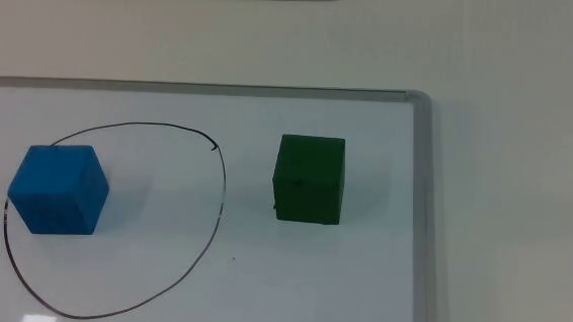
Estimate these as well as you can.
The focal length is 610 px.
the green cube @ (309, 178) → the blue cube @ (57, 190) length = 7.2 in.
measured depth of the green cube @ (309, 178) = 17.7 in.
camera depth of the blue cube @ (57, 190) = 17.7 in.
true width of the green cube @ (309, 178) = 2.0 in.
